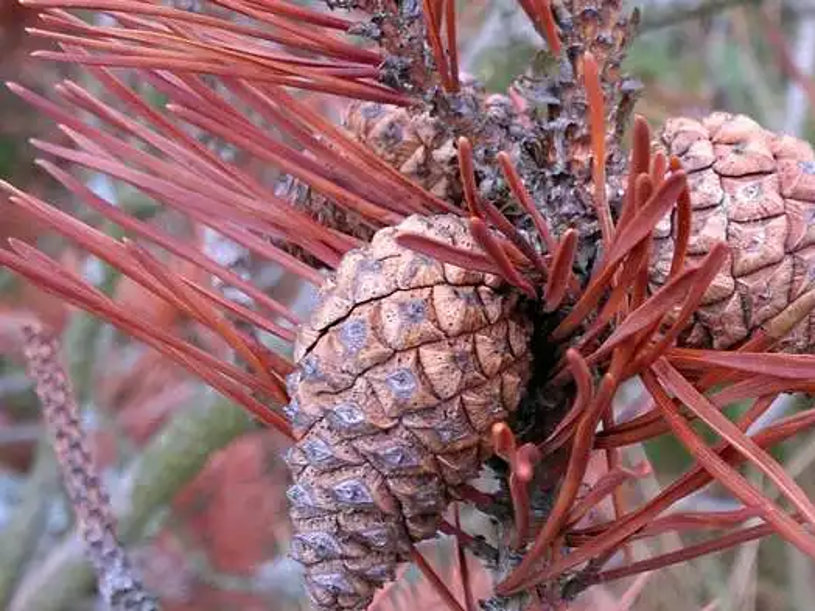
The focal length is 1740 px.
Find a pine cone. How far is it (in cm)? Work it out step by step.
Position in the image: (394, 406)
Endpoints: (325, 608), (456, 219)
Size in pixels = sqrt((456 - 325)^2 + (608 - 219)^2) = 410 px
Actual size ≈ 4.8 cm
Depth = focal length * actual size / size in pixels = 1740 * 4.8 / 410 = 20.4 cm
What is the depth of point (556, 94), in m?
0.217
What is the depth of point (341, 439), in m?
0.204
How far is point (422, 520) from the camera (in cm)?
21.0
